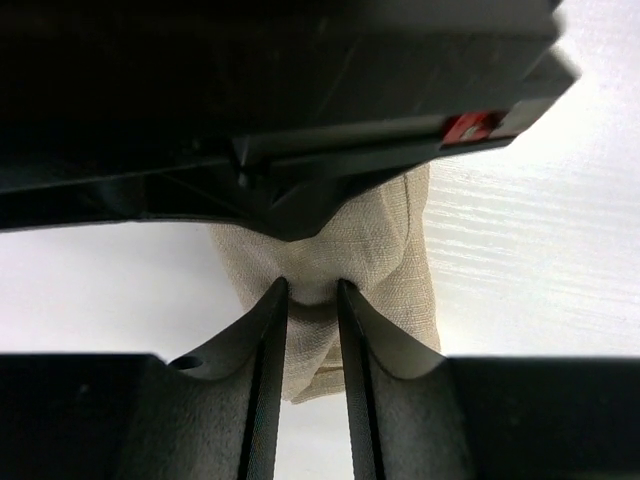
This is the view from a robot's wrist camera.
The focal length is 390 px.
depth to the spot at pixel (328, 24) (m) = 0.03
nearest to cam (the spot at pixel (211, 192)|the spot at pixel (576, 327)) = spot at pixel (211, 192)
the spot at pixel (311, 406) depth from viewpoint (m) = 0.18
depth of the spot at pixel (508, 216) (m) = 0.14
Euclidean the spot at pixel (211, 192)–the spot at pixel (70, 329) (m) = 0.15
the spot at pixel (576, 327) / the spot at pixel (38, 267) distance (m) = 0.24
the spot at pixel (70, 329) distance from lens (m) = 0.19
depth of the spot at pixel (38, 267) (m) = 0.18
